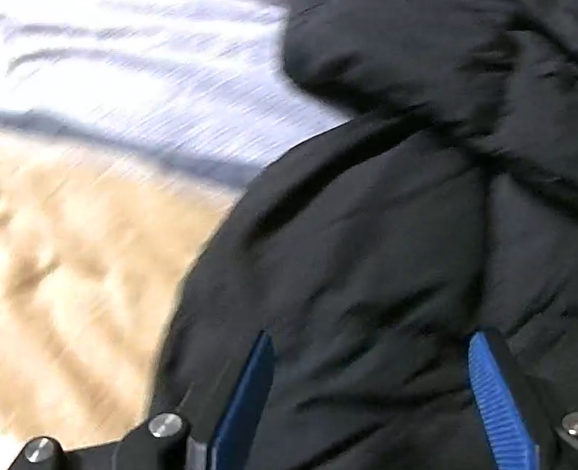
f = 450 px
distance from camera to the large black puffy jacket at column 510, row 196 = 0.206 m.
depth reading for point column 531, row 0 = 0.243 m.
distant one of point column 301, row 361, point column 236, row 95 = Point column 236, row 95.
point column 255, row 48 distance from lens = 0.304 m.
depth reading for point column 576, row 79 = 0.219 m.
point column 42, row 37 distance from viewpoint = 0.280 m.
est. distance the large black puffy jacket at column 510, row 196 to point column 301, row 361 = 0.131 m.
